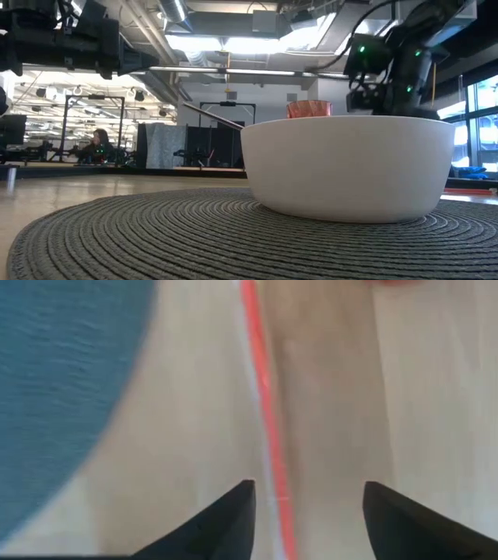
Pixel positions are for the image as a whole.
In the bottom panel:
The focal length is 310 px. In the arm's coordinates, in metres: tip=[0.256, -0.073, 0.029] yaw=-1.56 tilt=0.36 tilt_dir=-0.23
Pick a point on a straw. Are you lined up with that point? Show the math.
Straw: pixel (267, 440)
Where the gripper would land: (285, 479)
Error right in the image ≈ -0.010 m
Error up in the image ≈ 0.022 m
Image right, in the arm's axes = (cos(yaw), sin(yaw)) = (cos(-1.56), sin(-1.56)) = (0.011, -1.000)
Image up, in the arm's axes = (-sin(yaw), cos(yaw)) = (1.000, 0.011)
Move = error right × image right + error up × image up = -0.010 × (0.011, -1.000) + 0.022 × (1.000, 0.011) = (0.022, 0.010) m
Goal = tip + move = (0.256, -0.073) + (0.022, 0.010) = (0.278, -0.063) m
Length of the move = √(0.022² + 0.010²) = 0.024 m
Lined up (within 0.02 m)? 0.024 ≥ 0.02, so no
